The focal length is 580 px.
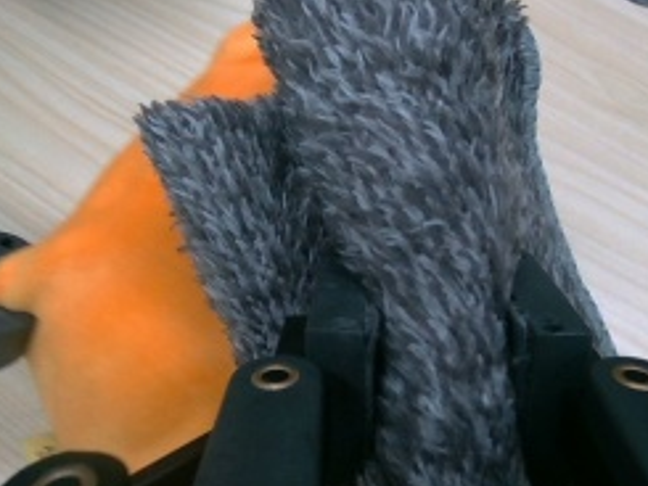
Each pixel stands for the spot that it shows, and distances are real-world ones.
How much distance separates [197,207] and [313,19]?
0.117 ft

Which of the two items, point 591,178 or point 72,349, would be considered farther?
point 591,178

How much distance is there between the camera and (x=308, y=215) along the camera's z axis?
100mm

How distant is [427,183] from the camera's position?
8.2 cm

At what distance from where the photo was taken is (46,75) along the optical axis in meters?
0.273

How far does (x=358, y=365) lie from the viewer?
0.075 metres

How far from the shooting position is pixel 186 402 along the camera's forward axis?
103mm

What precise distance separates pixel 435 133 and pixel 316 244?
0.094 feet

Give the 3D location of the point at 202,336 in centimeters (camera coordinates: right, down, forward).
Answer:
(-2.2, 1.8, 11.0)

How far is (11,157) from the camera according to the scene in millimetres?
253

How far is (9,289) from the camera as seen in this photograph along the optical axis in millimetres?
132

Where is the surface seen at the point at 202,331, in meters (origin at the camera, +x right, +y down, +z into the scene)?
(-0.023, 0.017, 0.110)

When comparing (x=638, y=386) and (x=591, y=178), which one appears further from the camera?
(x=591, y=178)

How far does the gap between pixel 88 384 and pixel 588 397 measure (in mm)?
85

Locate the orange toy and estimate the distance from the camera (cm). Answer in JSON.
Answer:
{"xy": [120, 315], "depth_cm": 11.2}

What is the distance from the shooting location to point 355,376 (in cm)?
7.6

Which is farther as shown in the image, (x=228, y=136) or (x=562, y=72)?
(x=562, y=72)

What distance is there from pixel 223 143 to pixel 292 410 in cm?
5.2
